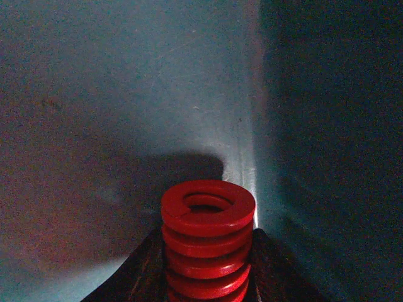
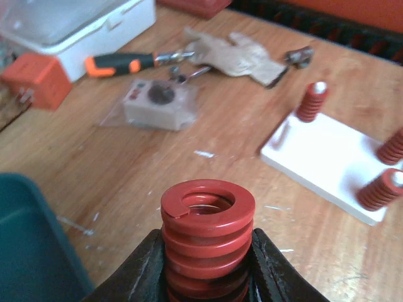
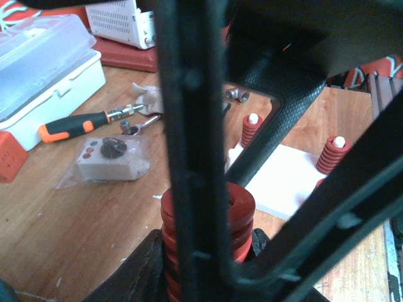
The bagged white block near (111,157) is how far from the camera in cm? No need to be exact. about 36 centimetres
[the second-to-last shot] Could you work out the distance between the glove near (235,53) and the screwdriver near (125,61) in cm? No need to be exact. about 19 centimetres
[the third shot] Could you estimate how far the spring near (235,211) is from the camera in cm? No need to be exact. about 7 centimetres
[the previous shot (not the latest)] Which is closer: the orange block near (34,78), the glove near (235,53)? the orange block
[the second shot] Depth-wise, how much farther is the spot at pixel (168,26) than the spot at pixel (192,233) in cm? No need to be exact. about 47 centimetres
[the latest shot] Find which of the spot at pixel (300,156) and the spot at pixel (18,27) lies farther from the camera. the spot at pixel (18,27)
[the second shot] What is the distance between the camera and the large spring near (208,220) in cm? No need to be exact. about 6 centimetres
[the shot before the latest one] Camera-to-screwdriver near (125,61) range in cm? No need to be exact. about 41 centimetres
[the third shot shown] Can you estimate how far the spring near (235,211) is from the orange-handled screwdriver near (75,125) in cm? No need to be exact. about 44 centimetres
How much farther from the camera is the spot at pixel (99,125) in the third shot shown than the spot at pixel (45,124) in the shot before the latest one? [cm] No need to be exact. 10 centimetres
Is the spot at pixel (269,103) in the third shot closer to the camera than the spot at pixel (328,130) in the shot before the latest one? no
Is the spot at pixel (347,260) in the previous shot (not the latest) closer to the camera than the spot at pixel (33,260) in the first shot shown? no
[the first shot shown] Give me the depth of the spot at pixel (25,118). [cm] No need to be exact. about 7 centimetres
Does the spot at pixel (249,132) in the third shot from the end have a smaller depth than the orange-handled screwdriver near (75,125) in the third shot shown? yes
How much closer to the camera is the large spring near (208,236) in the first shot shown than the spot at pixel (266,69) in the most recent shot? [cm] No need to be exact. 3 centimetres
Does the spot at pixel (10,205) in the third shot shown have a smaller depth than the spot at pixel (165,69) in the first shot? no
